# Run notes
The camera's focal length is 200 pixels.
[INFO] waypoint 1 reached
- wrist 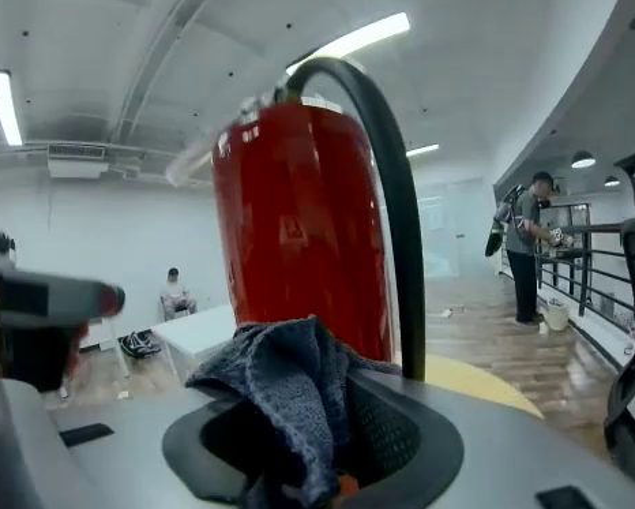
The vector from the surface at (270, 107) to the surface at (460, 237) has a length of 5.29 metres.
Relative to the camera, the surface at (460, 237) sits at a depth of 4.21 metres.
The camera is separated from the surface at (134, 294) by 2.92 metres.
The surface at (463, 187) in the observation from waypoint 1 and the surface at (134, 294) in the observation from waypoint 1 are 7.15 metres apart.
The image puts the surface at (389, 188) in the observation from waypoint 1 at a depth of 0.09 metres.
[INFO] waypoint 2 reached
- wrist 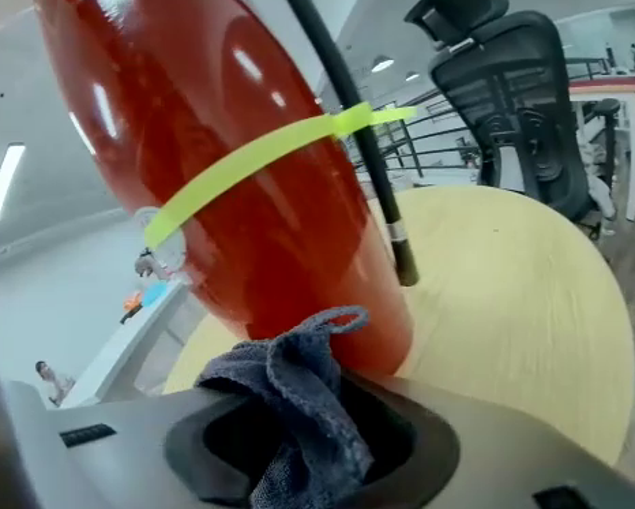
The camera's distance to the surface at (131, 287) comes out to 3.71 metres.
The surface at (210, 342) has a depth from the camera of 0.31 metres.
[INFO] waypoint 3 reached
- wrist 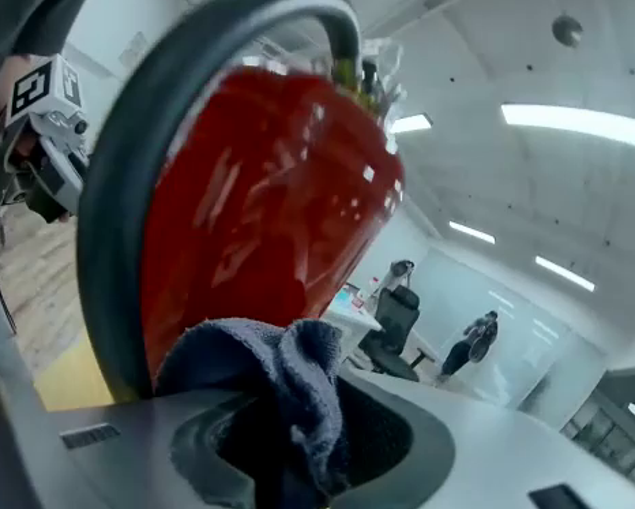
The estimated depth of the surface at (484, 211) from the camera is 4.34 metres.
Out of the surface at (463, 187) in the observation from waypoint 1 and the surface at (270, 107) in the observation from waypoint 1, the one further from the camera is the surface at (463, 187) in the observation from waypoint 1.
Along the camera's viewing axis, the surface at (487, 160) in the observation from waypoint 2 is 0.68 metres out.
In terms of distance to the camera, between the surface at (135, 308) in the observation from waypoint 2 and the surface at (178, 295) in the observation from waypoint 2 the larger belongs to the surface at (135, 308) in the observation from waypoint 2.
